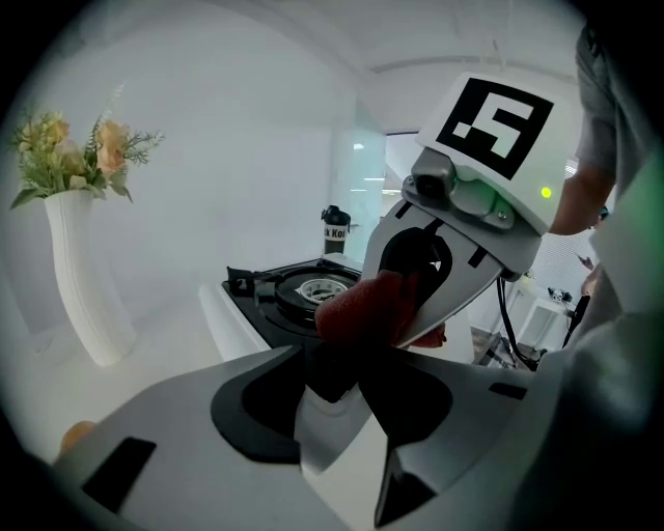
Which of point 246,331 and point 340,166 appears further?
point 340,166

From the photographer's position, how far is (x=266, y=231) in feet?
3.196

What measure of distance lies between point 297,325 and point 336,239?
16.46 inches

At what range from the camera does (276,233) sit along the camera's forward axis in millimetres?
1039

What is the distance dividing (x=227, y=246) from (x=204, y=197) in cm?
29.7

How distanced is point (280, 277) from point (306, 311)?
2.90 inches

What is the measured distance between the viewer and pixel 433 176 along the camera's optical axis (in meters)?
0.093

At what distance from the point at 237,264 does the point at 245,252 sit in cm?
9.2

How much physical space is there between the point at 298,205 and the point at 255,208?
336 mm

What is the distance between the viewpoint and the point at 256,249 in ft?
3.140

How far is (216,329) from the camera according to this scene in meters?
0.137

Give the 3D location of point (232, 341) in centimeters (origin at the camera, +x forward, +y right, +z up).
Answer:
(12.1, -8.8, -6.7)

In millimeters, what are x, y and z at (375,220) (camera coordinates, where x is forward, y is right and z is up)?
(1984, 589, 625)

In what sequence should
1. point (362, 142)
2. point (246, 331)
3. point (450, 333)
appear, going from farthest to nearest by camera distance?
point (362, 142)
point (450, 333)
point (246, 331)

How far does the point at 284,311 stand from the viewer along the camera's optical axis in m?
0.164

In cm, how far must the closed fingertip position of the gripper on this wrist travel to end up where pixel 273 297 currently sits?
11.0

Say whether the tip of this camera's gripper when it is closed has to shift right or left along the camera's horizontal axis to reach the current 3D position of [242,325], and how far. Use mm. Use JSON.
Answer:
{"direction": "left", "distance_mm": 93}

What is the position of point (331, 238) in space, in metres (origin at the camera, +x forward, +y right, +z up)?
(0.531, 0.003, 0.101)

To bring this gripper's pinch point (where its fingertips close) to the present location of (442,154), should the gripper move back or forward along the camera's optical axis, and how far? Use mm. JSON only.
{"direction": "back", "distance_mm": 24}

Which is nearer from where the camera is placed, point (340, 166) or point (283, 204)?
point (283, 204)

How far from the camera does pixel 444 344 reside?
0.205 metres

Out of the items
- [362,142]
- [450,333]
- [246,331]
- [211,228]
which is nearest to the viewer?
[246,331]

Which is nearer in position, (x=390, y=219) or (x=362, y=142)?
(x=390, y=219)

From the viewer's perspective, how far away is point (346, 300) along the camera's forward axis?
0.095 meters

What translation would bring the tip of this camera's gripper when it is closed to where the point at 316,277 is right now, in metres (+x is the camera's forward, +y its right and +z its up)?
(0.153, -0.031, 0.036)

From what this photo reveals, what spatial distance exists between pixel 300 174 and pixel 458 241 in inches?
46.69

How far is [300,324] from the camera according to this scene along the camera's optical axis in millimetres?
150
